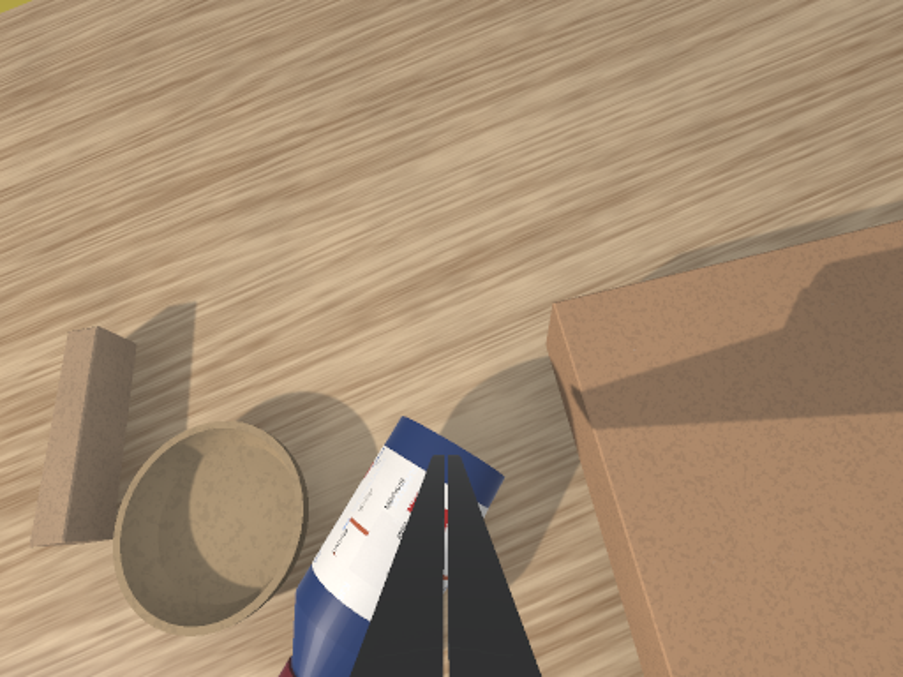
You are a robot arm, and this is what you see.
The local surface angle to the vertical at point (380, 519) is 77 deg.
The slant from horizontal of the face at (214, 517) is 0 deg.
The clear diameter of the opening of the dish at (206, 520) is 0.086 meters.
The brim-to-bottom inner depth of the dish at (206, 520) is 0.017 meters.
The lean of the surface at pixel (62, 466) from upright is 90 deg.
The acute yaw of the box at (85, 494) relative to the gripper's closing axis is 83 deg.
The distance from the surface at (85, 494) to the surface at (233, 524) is 0.075 meters.
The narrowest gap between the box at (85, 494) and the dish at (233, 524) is 0.020 meters.
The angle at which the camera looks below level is 68 deg.
